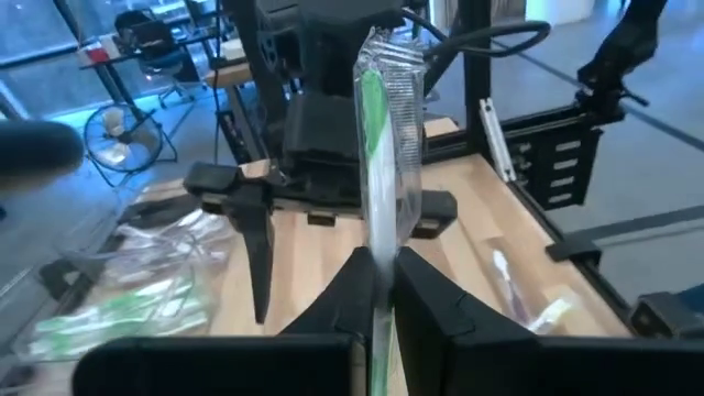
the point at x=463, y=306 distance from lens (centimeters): 7
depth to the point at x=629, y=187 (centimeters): 175
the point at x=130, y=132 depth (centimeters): 307
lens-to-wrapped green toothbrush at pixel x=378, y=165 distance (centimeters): 10
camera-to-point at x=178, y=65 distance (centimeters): 402
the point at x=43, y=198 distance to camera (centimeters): 314
